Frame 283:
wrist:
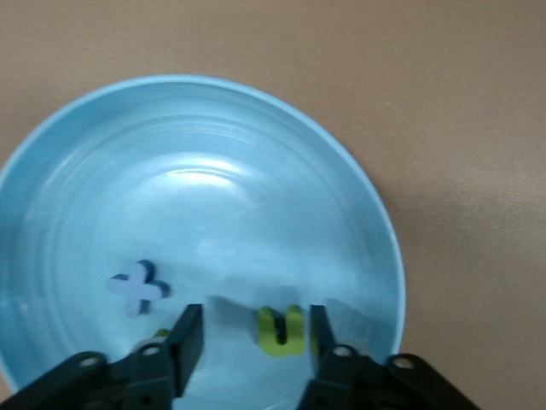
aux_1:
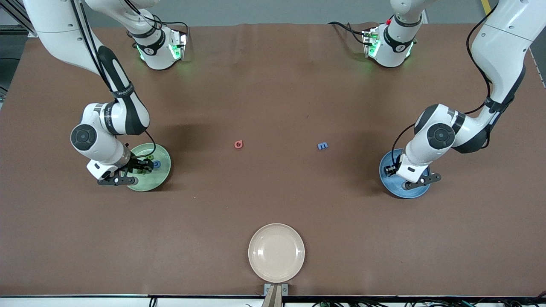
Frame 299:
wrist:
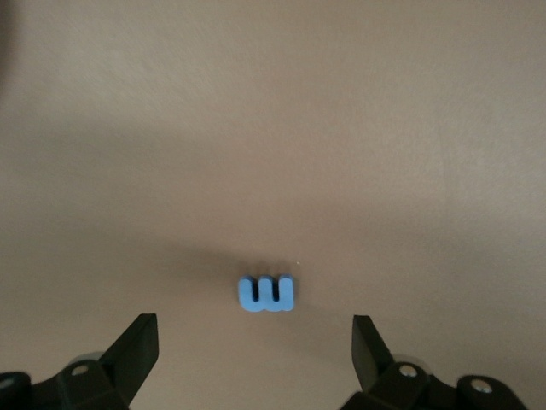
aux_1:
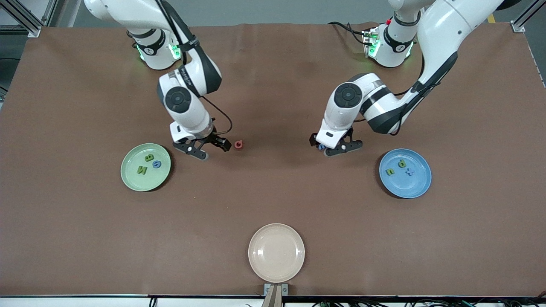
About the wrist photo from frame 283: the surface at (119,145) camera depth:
16.1 cm
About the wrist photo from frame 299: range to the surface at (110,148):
21.6 cm
